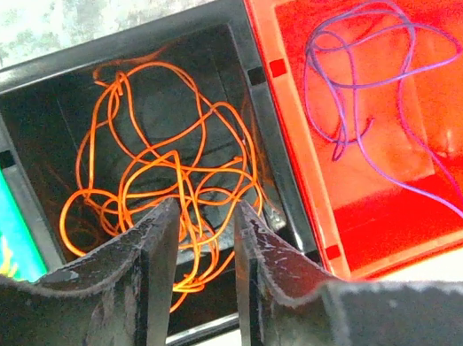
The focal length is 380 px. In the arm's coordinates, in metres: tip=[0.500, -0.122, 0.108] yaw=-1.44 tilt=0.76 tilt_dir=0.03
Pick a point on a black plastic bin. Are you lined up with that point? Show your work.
Black plastic bin: pixel (33, 99)
Going straight down, the gripper lands at: (197, 168)
Gap right in the picture ≈ -0.076 m
Gap up in the picture ≈ 0.040 m
Picture right, in the arm's axes = (cos(yaw), sin(yaw)) = (cos(-1.44), sin(-1.44)) = (0.130, -0.991)
Picture up, in the arm's axes = (-sin(yaw), cos(yaw)) = (0.991, 0.130)
Move = gap right × picture right + gap up × picture up = -0.076 × (0.130, -0.991) + 0.040 × (0.991, 0.130) = (0.030, 0.081) m
Target = tip + move = (0.500, -0.122) + (0.030, 0.081) = (0.530, -0.041) m
Distance to move = √(0.030² + 0.081²) = 0.086 m
Lined up (within 0.02 m)? 0.086 ≥ 0.02, so no
